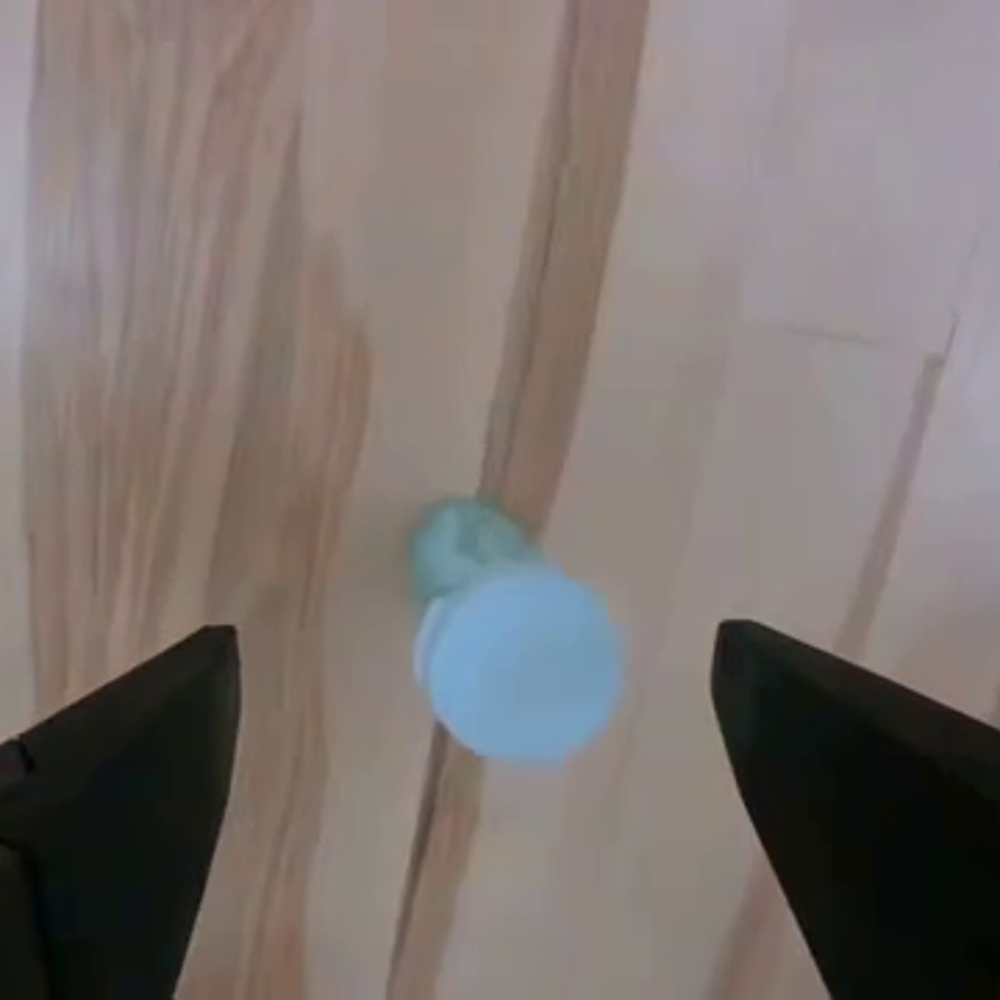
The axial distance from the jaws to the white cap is 1.1 cm.
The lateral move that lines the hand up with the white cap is 0.6 cm to the right.
